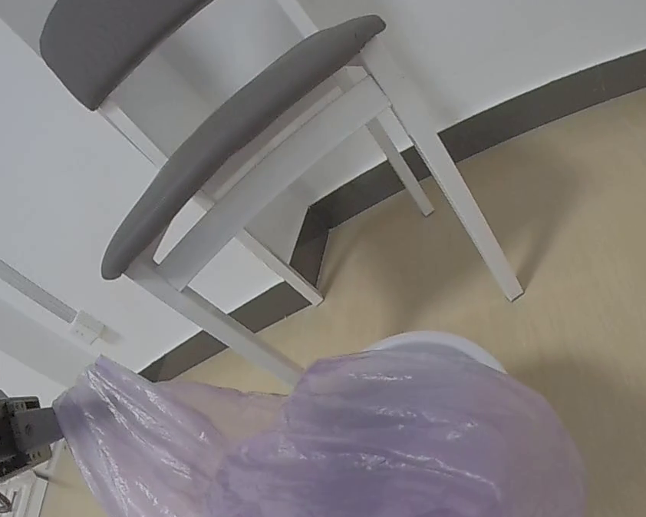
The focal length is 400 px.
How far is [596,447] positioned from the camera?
1.105ft

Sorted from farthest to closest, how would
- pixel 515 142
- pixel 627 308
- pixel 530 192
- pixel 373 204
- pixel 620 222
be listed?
pixel 373 204, pixel 515 142, pixel 530 192, pixel 620 222, pixel 627 308

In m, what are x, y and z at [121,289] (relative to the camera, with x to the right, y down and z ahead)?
(-0.533, 0.054, 1.067)

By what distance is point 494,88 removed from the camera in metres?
0.859

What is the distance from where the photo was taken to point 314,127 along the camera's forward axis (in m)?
0.435

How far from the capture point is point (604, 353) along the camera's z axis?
408mm

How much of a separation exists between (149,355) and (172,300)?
88.8 centimetres

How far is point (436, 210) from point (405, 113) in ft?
1.607

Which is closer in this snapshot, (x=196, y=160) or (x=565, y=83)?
(x=196, y=160)

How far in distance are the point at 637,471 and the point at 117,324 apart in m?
1.300

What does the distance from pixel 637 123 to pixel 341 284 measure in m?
0.749

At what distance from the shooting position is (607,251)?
0.514 m

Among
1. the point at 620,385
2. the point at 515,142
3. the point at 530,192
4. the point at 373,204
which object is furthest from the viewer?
the point at 373,204

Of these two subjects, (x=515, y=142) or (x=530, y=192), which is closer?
(x=530, y=192)

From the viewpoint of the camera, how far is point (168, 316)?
1.116 metres

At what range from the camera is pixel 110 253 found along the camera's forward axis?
17.75 inches

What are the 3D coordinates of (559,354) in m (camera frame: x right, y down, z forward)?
(0.313, 0.116, 0.455)

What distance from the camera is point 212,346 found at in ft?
3.847

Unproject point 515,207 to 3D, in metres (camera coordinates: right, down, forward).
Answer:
(0.362, -0.115, 0.726)

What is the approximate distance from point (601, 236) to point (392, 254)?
45.4 cm

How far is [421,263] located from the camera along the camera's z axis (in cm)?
80.1

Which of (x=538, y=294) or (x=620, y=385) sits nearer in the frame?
(x=620, y=385)

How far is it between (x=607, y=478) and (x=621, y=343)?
0.185 m
